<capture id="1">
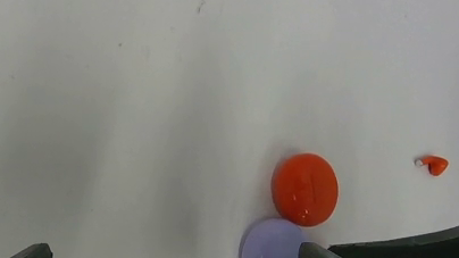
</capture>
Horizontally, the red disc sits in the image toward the right.
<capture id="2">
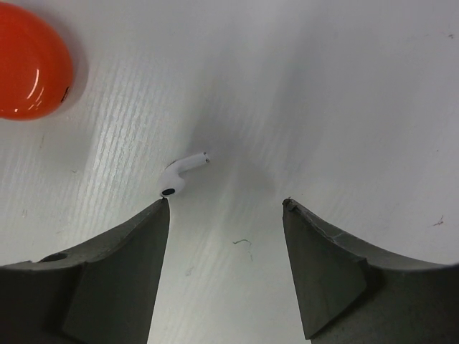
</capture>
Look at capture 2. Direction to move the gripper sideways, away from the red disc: right.
